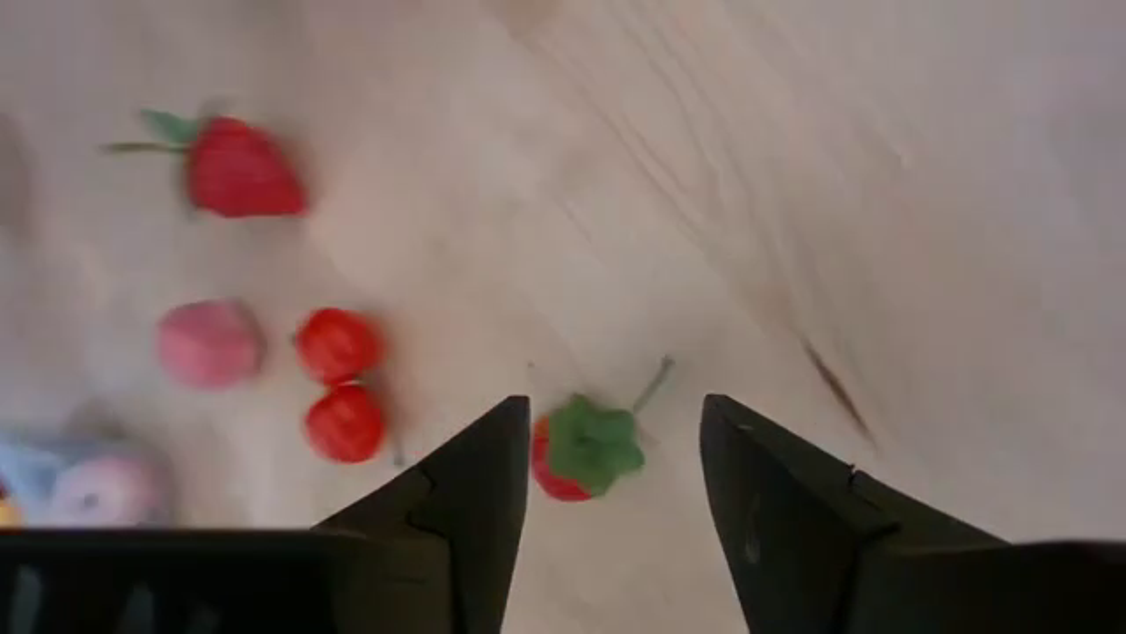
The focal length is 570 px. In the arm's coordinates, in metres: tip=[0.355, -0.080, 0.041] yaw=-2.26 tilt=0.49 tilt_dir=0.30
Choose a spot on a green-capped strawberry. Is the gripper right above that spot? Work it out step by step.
Green-capped strawberry: pixel (581, 451)
Where the gripper would land: (676, 381)
Offset right in the picture ≈ -0.020 m
Offset up in the picture ≈ -0.017 m
Picture right, in the arm's axes = (cos(yaw), sin(yaw)) = (cos(-2.26), sin(-2.26)) = (-0.636, -0.772)
Picture up, in the arm's axes = (-sin(yaw), cos(yaw)) = (0.772, -0.636)
Move = offset right × picture right + offset up × picture up = -0.020 × (-0.636, -0.772) + (-0.017) × (0.772, -0.636) = (0.000, 0.026) m
Target = tip + move = (0.355, -0.080) + (0.000, 0.026) = (0.355, -0.054) m
Length of the move = √(0.000² + 0.026²) = 0.026 m
Lined up (within 0.02 m)? 0.026 ≥ 0.02, so no
